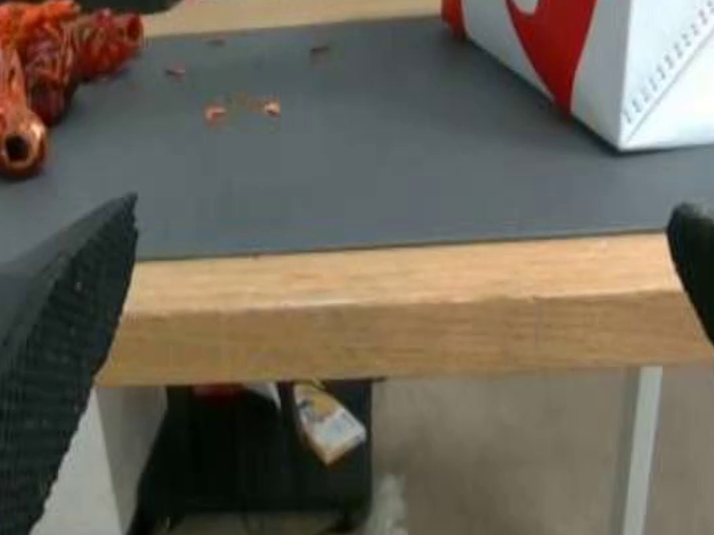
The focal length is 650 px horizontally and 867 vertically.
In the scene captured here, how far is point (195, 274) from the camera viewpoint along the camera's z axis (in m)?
0.22

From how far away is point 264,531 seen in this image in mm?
1205

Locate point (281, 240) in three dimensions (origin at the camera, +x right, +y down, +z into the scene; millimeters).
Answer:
(-27, -8, 237)

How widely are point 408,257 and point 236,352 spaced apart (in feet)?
0.20

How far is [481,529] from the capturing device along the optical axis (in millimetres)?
1183

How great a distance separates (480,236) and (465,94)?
0.16 m

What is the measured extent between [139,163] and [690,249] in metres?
0.26

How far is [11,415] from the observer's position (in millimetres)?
80

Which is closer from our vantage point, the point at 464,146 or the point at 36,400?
the point at 36,400

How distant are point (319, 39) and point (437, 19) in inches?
4.45

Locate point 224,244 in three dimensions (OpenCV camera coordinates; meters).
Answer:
(-0.049, -0.007, 0.239)

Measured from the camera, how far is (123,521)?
1169 millimetres

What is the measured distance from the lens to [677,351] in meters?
0.20

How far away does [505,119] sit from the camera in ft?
1.07

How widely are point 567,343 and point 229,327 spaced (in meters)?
0.10

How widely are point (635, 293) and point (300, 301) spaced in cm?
10.1

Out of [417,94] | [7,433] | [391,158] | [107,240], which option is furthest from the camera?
[417,94]

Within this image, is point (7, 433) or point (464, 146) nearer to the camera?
point (7, 433)

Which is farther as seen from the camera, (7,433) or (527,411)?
(527,411)

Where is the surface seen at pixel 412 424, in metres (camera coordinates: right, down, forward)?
(0.121, 0.249, 1.397)

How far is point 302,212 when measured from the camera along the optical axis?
255 mm

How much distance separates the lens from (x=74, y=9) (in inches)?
21.12

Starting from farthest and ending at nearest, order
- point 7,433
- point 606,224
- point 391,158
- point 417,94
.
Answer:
point 417,94, point 391,158, point 606,224, point 7,433
